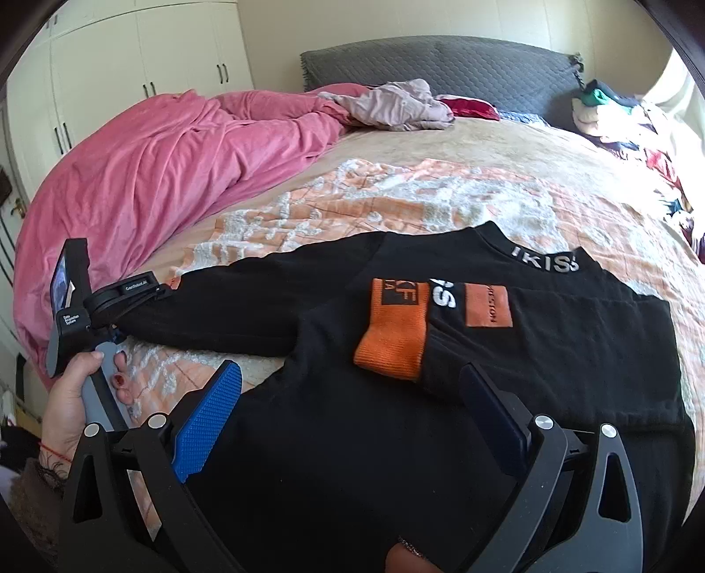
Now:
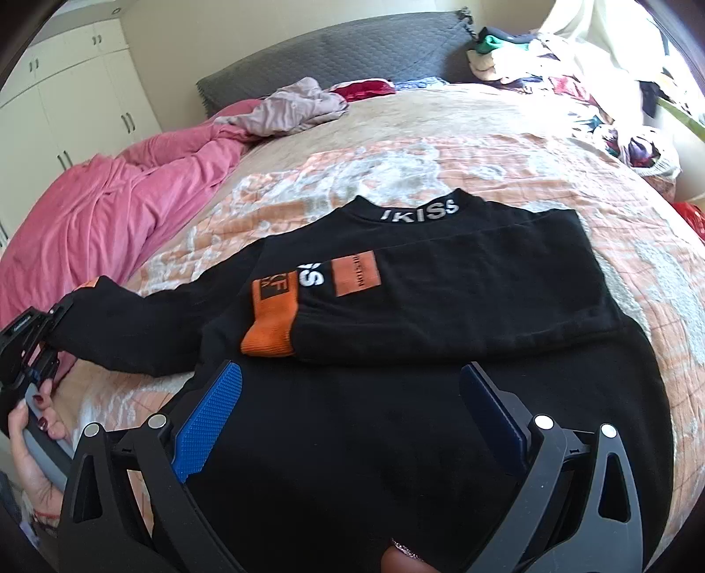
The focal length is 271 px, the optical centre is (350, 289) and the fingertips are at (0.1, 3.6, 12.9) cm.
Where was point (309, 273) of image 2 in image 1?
[442, 291]
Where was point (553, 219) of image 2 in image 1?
[653, 307]
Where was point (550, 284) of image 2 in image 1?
[643, 369]
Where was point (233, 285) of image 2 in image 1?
[341, 275]
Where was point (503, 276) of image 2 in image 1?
[612, 351]
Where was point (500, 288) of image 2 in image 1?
[609, 362]
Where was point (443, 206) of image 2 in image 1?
[569, 262]
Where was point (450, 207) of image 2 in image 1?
[572, 264]
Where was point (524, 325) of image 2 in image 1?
[622, 403]
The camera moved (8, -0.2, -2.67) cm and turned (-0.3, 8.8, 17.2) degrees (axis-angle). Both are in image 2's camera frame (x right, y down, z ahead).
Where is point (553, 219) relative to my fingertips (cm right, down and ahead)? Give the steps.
In image 1: (653, 307)
Lens distortion: too large to triangulate
Estimated depth ~ 22.6 cm
Right of the camera ~ 22.1 cm
Down from the camera ~ -7.5 cm
Offset = (right, down, depth) - fingertips = (22.1, -7.5, 22.6) - (0.1, 3.6, 12.9) = (22.0, -11.1, 9.7) cm
Between the fingers? no
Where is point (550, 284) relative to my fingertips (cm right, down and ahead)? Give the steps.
In image 1: (643, 369)
Lens distortion: too large to triangulate
Estimated depth ~ 19.0 cm
Right of the camera ~ 17.5 cm
Down from the camera ~ -0.4 cm
Offset = (right, down, depth) - fingertips = (17.5, -0.4, 19.0) - (0.1, 3.6, 12.9) = (17.4, -4.0, 6.1) cm
Between the fingers? no
